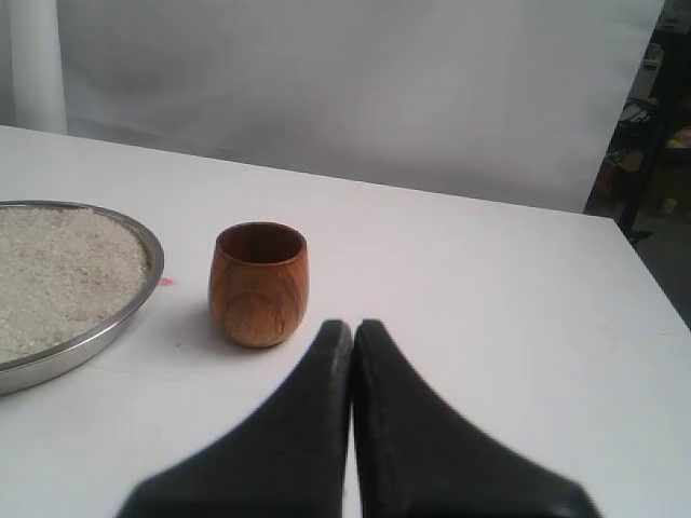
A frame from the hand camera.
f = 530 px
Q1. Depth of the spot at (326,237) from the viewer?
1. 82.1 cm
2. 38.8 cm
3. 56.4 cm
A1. 3. 56.4 cm

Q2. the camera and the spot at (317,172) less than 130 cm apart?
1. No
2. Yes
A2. 2. Yes

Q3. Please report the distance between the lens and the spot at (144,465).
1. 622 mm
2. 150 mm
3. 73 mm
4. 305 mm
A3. 4. 305 mm

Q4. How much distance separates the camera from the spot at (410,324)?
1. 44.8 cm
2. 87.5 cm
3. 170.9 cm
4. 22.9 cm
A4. 1. 44.8 cm

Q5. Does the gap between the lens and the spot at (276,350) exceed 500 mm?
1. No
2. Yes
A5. 1. No

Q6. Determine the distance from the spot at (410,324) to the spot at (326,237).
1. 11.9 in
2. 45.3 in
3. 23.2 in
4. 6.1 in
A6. 4. 6.1 in

